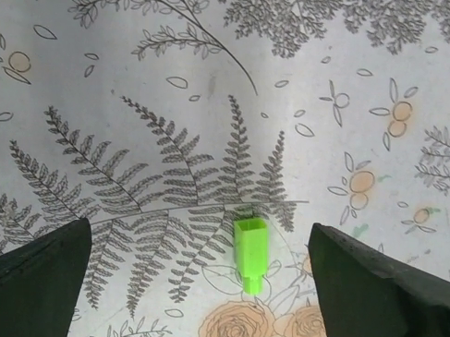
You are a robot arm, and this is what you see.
### In the wrist camera's frame, what's the left/right, up/down and forward/back translation from the green cap located at (251, 253) to the flowered cloth located at (197, 70)?
A: right: 0.024m, down: 0.076m, back: 0.019m B: left: 0.024m, down: 0.076m, back: 0.019m C: left: 0.024m, up: 0.076m, back: 0.019m D: right: 0.024m, up: 0.076m, back: 0.019m
C

### Is the green cap located at (251, 253) too wide to fit in the gripper, which opens to 0.027m?
A: Yes B: No
B

